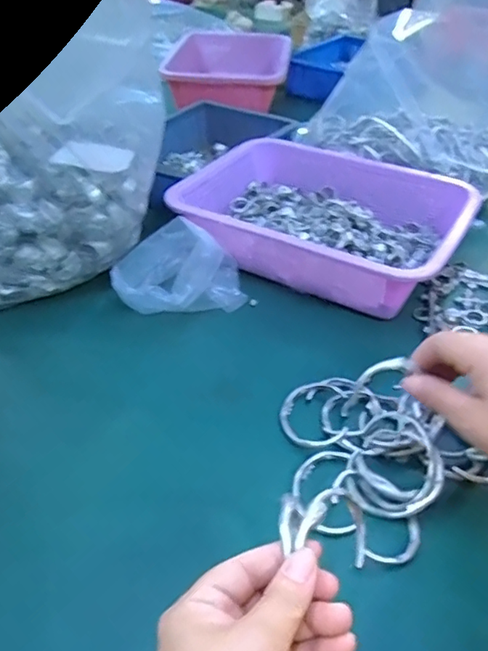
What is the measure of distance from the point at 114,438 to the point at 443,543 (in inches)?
10.07

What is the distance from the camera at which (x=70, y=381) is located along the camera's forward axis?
0.478 meters

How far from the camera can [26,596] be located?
1.117ft

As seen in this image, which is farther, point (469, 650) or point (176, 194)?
point (176, 194)

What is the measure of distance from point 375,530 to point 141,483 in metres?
0.172

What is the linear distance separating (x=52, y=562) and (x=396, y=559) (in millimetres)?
228

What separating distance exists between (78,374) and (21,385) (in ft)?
0.166

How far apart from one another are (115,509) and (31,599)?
7.6 cm

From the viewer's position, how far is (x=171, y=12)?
1.203 metres

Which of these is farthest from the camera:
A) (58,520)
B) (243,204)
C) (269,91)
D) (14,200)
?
(269,91)

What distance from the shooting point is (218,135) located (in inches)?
33.86

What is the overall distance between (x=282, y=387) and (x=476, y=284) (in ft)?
0.874

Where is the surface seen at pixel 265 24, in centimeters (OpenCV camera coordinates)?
(6.3, -88.7, 157.3)

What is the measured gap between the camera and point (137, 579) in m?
0.350

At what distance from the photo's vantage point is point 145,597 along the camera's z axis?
34.0 cm

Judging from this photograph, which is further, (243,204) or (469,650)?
(243,204)

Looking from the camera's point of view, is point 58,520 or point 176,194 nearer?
point 58,520

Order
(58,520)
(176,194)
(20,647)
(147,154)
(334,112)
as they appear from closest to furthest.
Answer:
1. (20,647)
2. (58,520)
3. (147,154)
4. (176,194)
5. (334,112)

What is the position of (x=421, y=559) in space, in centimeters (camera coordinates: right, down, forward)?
(11.8, 15.6, 35.7)

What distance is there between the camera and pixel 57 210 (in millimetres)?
493

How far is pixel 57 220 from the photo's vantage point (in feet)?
1.623

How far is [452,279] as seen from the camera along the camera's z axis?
1.966ft

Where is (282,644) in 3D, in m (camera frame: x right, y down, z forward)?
(0.016, 0.134, 0.225)
